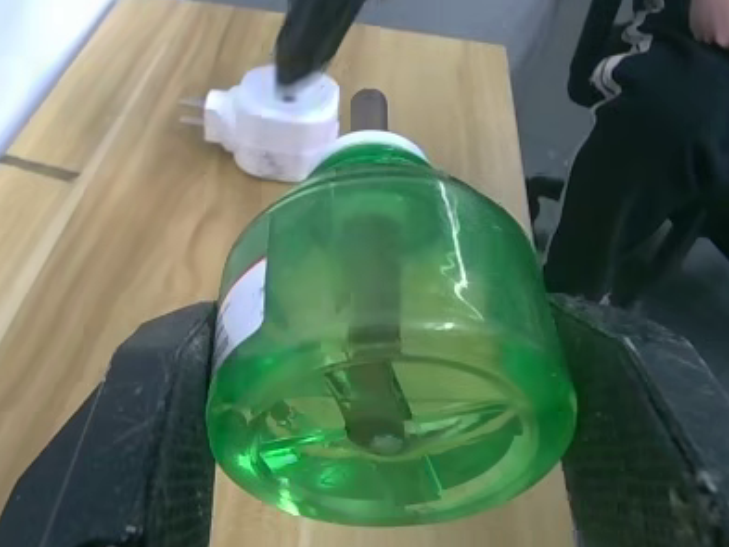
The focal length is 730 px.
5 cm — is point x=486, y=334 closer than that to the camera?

no

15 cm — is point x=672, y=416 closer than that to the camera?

yes

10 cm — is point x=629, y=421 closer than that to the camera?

yes

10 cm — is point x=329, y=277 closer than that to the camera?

yes

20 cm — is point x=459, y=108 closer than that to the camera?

no

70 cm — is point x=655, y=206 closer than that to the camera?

no

